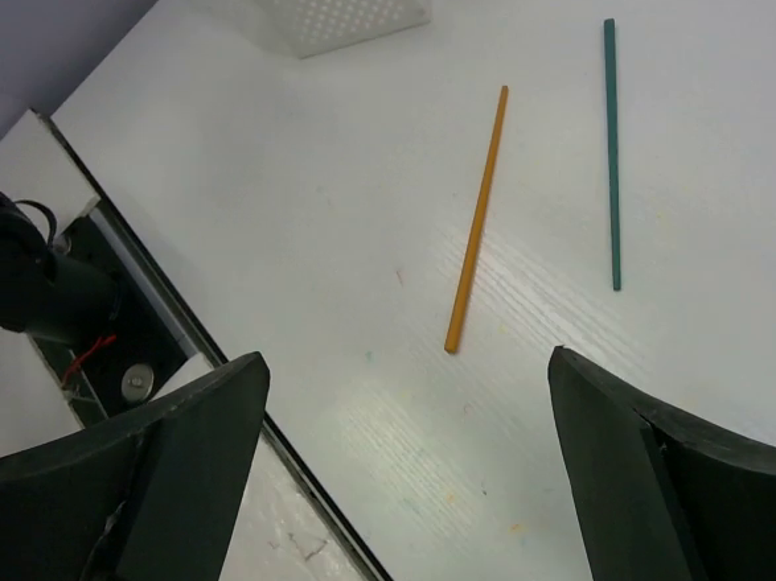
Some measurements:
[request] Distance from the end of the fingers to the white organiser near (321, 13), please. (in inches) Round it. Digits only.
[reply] 13
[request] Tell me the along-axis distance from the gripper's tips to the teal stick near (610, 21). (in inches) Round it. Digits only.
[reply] 11
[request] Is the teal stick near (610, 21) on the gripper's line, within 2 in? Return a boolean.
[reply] False
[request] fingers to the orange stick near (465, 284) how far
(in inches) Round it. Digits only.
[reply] 7
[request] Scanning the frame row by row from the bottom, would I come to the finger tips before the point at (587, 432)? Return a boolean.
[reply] False
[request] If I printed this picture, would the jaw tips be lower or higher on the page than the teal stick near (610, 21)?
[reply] Lower
